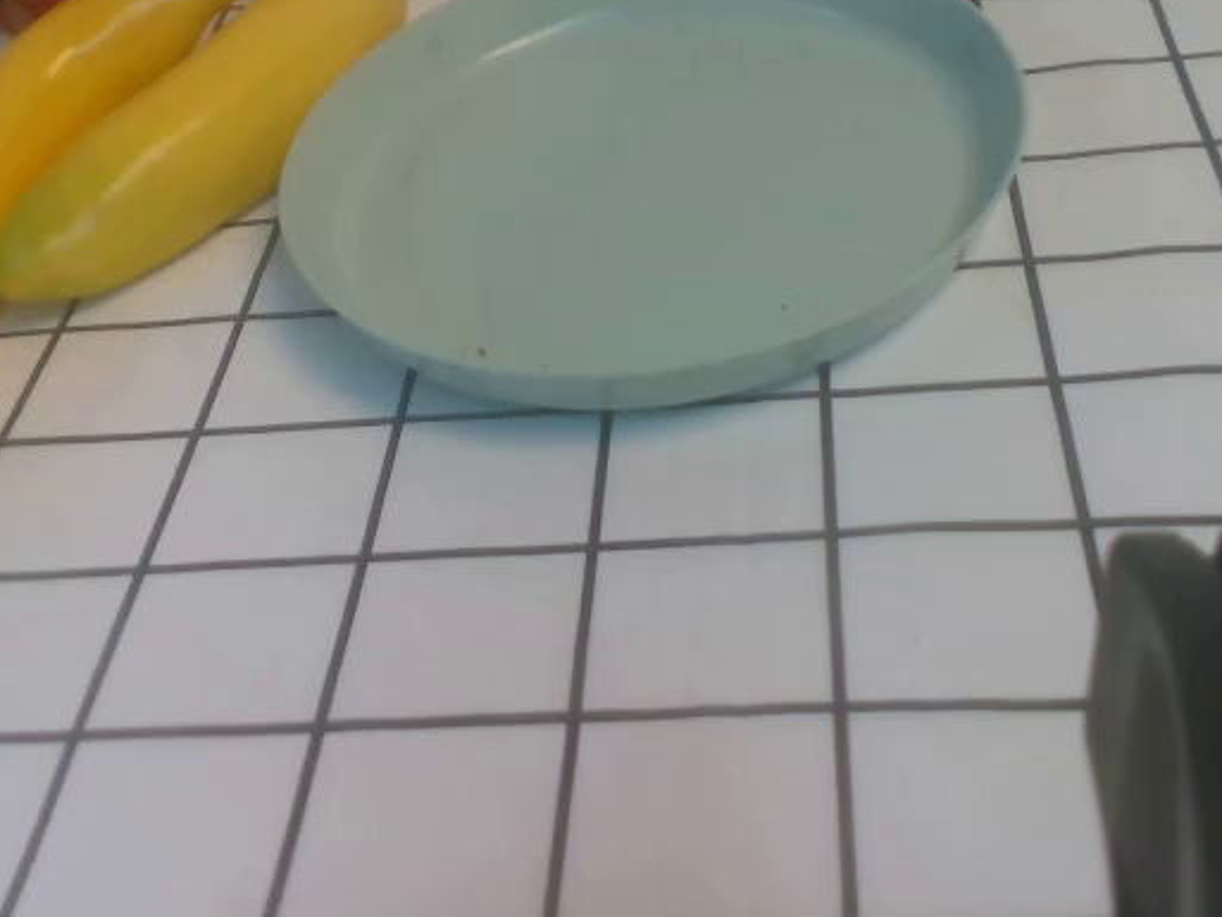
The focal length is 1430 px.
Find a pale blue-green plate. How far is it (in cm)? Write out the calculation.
Pixel: (646, 170)
Endpoints: (284, 227), (1022, 122)
Size in pixels = √((1022 − 284)² + (227 − 122)²) = 745 px
Real size ≈ 18.2 cm
Distance from the camera = focal length × real size ÷ size in pixels = 1430 × 18.2 ÷ 745 = 34.9 cm
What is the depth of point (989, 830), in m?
0.237
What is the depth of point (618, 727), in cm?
26.0
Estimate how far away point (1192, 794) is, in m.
0.071
